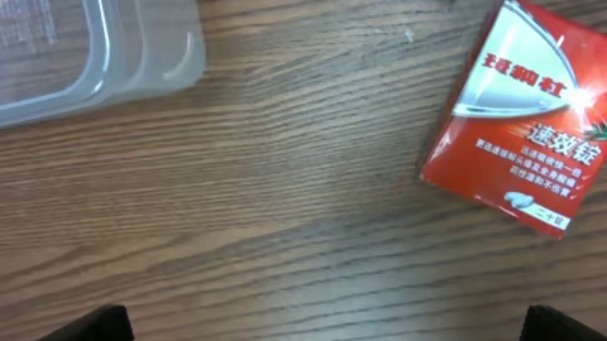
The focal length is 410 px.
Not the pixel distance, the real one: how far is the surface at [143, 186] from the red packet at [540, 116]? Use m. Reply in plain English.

approx 0.22 meters

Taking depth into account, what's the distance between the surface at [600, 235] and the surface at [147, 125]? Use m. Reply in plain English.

approx 0.26 meters

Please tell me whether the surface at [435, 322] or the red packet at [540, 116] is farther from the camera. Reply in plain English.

The surface at [435, 322] sits farther back.

